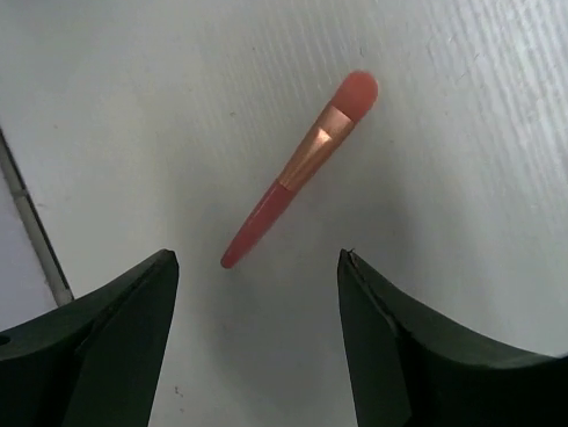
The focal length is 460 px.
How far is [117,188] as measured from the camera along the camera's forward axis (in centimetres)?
23.2

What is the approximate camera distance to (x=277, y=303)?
0.22 m

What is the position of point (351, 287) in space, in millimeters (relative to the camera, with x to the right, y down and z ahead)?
(18, 20, 122)

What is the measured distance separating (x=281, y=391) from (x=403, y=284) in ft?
0.28

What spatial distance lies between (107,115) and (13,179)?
0.255 ft

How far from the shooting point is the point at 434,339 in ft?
0.26

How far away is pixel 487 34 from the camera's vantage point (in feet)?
0.54

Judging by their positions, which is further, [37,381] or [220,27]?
[220,27]

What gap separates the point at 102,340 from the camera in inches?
3.37

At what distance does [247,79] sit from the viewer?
0.645 ft

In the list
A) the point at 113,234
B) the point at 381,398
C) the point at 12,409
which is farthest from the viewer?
the point at 113,234

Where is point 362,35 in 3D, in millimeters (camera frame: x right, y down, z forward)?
(31, -70, 178)

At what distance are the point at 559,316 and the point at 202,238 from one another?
6.25 inches

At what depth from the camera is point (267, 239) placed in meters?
0.21

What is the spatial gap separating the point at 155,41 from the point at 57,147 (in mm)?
82

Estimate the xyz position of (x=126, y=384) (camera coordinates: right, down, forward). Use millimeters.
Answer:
(-35, 38, 100)

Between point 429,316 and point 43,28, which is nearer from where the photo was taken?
point 429,316

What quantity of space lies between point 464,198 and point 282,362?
0.12m

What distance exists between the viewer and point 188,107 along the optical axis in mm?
208

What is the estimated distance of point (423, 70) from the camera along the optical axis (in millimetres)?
175

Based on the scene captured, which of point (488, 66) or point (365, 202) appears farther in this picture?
point (365, 202)

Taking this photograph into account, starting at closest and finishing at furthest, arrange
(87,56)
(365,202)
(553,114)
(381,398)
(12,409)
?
(12,409)
(381,398)
(553,114)
(365,202)
(87,56)

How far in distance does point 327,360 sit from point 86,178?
154mm
